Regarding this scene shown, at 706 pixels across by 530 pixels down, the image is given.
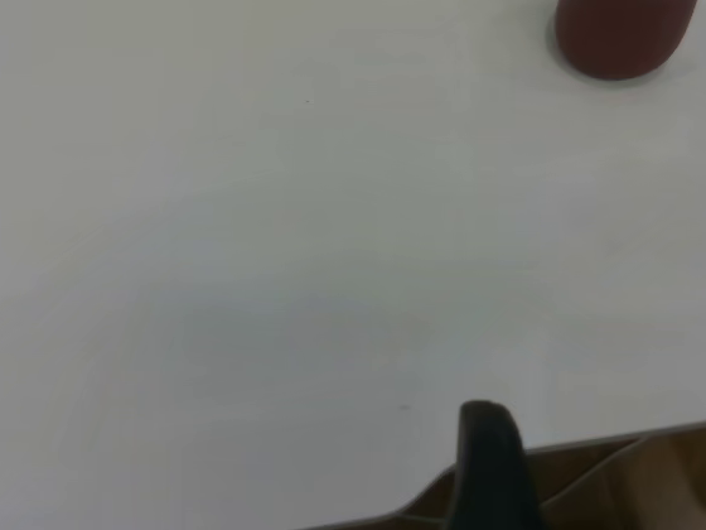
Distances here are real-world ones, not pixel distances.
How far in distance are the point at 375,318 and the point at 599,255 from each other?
0.155 metres

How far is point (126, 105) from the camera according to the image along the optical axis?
55.6 centimetres

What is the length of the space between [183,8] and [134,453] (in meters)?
0.339

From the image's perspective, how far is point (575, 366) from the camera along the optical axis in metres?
0.474

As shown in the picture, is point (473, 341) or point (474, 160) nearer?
point (473, 341)

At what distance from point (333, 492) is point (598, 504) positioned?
0.891 meters

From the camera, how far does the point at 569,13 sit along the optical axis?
21.48 inches

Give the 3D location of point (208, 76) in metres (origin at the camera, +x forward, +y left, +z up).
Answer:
(0.569, 0.105, 0.137)

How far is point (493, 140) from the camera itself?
548 mm

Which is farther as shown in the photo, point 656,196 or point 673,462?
point 673,462

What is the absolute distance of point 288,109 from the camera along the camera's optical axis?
557 millimetres

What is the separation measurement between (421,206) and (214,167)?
0.145m

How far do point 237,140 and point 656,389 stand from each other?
32.0cm

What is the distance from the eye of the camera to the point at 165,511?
0.435m

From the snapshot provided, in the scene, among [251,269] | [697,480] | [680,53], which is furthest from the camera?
[697,480]

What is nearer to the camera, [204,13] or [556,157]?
[556,157]

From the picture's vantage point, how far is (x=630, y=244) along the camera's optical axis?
0.512 m

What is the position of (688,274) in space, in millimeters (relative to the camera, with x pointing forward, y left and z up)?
(502, -218, -6)

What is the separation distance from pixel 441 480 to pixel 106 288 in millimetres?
240

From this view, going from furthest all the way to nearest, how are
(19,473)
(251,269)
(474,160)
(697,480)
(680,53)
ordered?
(697,480)
(680,53)
(474,160)
(251,269)
(19,473)

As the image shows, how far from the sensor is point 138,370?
470 mm

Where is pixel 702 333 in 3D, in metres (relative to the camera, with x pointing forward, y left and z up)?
(0.484, -0.219, -0.043)

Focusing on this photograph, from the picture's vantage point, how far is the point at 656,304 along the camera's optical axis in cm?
49.3
